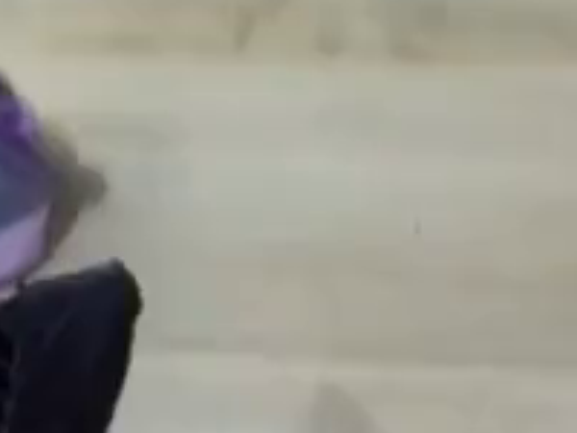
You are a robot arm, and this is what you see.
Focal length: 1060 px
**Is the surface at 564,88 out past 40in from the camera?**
no

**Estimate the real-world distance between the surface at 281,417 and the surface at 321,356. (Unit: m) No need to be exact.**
about 0.03m

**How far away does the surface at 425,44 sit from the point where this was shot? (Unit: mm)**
about 458mm

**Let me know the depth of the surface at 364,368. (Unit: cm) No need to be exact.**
about 40cm

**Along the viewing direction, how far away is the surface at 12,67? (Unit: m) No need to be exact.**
about 0.47m

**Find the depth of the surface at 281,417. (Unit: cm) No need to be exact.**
about 40cm

